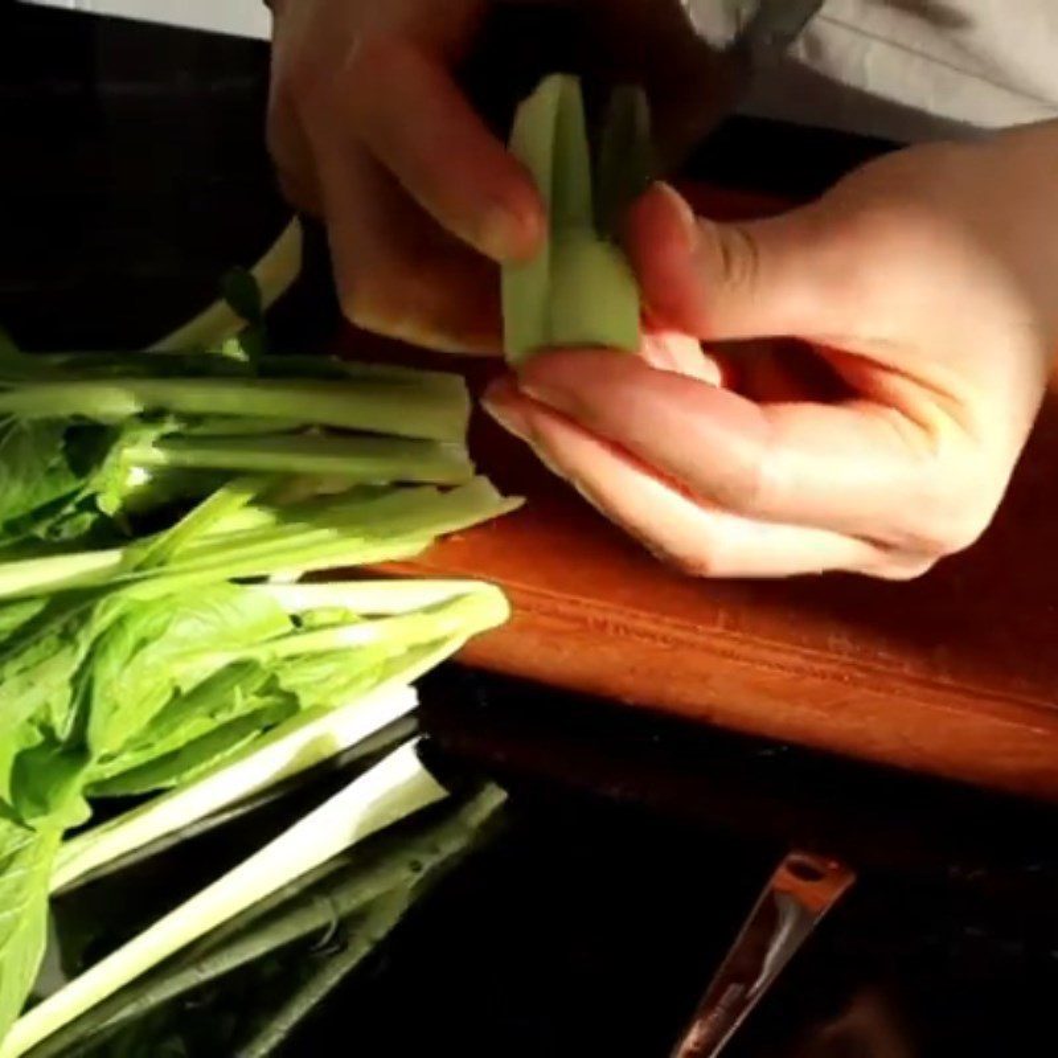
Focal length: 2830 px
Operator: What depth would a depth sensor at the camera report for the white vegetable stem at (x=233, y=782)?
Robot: Approx. 52.7 centimeters
